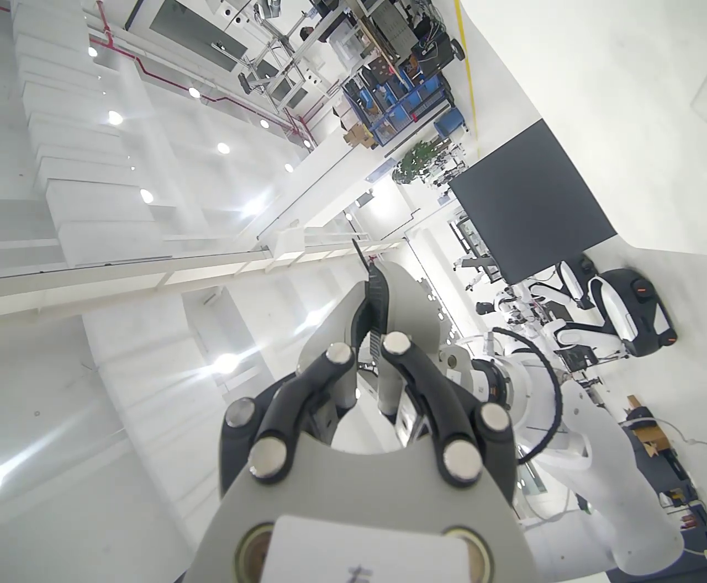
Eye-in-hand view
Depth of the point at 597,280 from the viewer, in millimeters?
2057
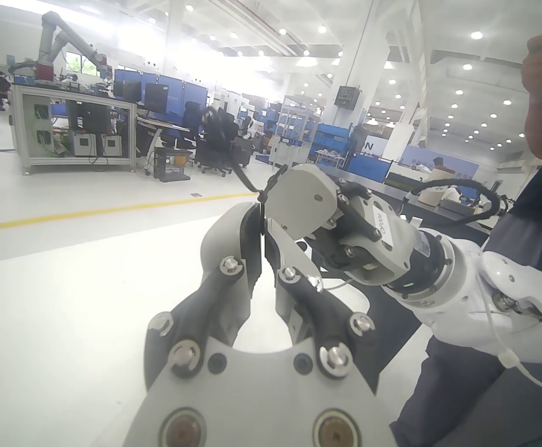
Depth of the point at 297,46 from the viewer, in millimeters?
7028
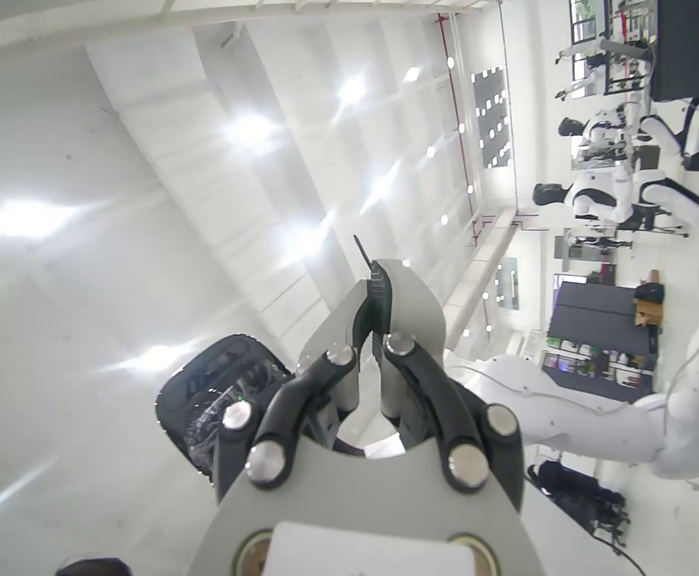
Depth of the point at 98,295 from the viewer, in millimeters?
3454
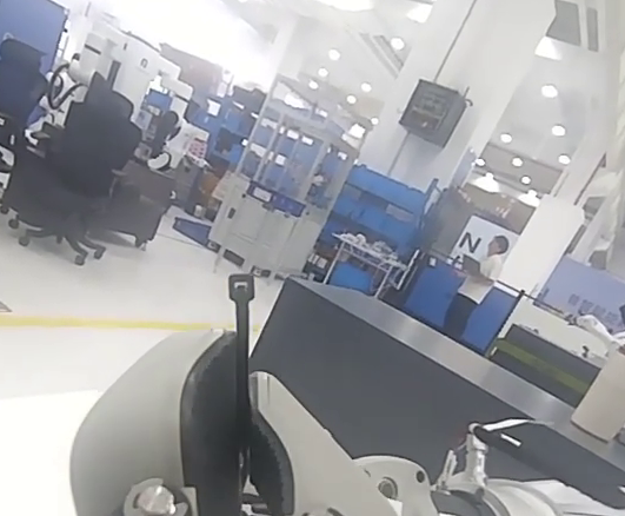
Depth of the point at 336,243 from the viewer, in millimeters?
6029
